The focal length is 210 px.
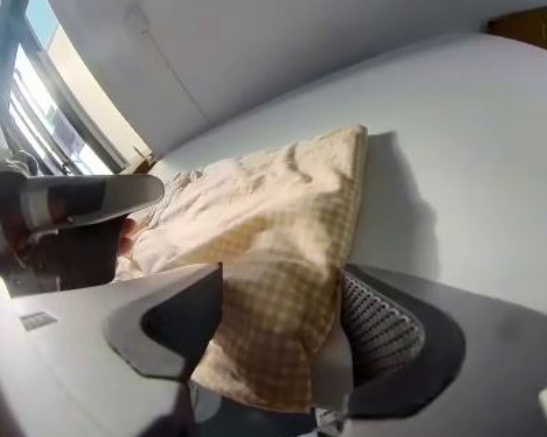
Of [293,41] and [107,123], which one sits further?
[107,123]

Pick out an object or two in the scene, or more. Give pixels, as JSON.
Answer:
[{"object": "pants", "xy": [286, 217]}]

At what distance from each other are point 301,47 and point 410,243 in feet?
2.026

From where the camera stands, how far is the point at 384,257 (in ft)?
0.421

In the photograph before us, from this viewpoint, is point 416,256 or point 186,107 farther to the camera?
point 186,107

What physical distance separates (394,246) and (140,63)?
3.134 feet

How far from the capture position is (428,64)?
0.225 m

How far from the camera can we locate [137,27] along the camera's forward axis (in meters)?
0.461

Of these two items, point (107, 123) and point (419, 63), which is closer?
point (419, 63)

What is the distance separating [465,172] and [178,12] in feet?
2.698

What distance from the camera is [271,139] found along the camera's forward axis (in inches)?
13.65

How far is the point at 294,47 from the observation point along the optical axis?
0.465 m

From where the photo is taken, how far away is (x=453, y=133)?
0.463 feet

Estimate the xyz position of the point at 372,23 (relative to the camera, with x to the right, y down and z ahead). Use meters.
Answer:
(0.279, -0.524, 0.368)

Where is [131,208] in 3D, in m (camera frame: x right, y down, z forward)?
(-0.106, -0.003, 0.141)

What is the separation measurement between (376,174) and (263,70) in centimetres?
57.8

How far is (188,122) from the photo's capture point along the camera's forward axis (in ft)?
2.461

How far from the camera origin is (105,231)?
0.504 ft
